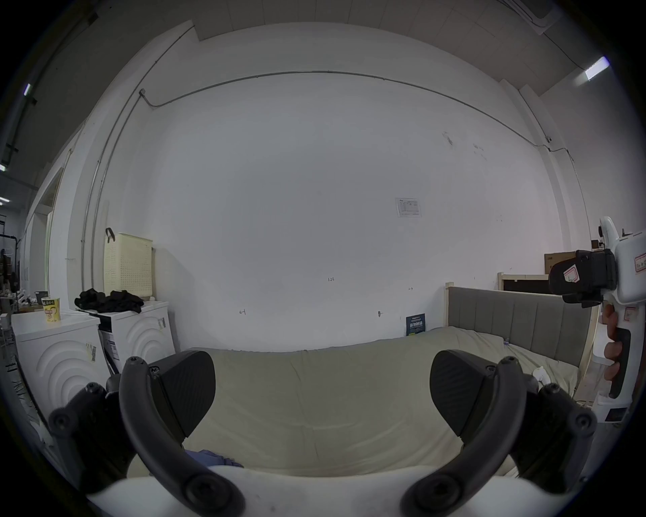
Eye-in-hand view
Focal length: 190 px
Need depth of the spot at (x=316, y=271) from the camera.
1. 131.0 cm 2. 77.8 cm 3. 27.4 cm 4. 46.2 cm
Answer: 1. 131.0 cm
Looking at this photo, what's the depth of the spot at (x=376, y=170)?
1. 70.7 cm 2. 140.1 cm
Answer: 2. 140.1 cm
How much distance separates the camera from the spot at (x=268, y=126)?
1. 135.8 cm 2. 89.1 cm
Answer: 1. 135.8 cm
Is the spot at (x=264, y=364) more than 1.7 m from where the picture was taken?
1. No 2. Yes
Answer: 1. No
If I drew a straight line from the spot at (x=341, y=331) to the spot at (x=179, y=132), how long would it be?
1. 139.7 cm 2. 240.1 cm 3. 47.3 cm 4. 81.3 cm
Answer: 2. 240.1 cm
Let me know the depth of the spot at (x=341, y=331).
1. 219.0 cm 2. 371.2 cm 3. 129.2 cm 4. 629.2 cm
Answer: 3. 129.2 cm
